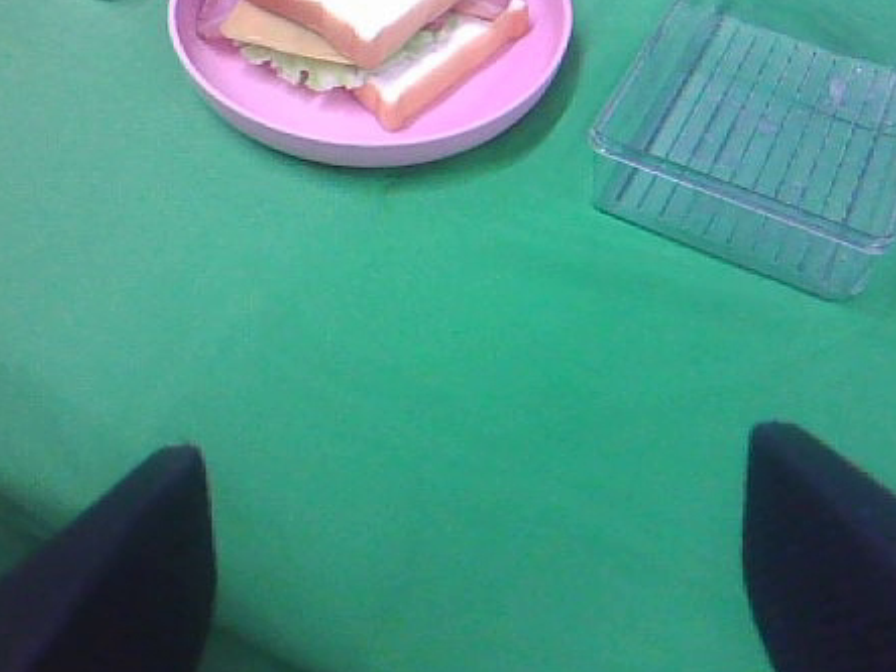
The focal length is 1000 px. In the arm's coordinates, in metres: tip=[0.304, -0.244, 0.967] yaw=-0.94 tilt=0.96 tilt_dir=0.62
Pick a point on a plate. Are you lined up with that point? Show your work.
Plate: pixel (327, 128)
Spot straight below the gripper: below the picture
Gap right in the picture ~ -0.051 m
Gap up in the picture ~ 0.276 m
Picture right, in the arm's axes = (cos(yaw), sin(yaw)) = (cos(-0.94), sin(-0.94)) = (0.590, -0.808)
Picture up, in the arm's axes = (-sin(yaw), cos(yaw)) = (0.808, 0.590)
Move = gap right * picture right + gap up * picture up = -0.051 * (0.590, -0.808) + 0.276 * (0.808, 0.590) = (0.193, 0.204) m
New position = tip + move = (0.304, -0.244) + (0.193, 0.204) = (0.497, -0.040) m
Distance to move = sqrt(0.193**2 + 0.204**2) = 0.281 m
Lined up (within 0.02 m)? 0.281 >= 0.02, so no
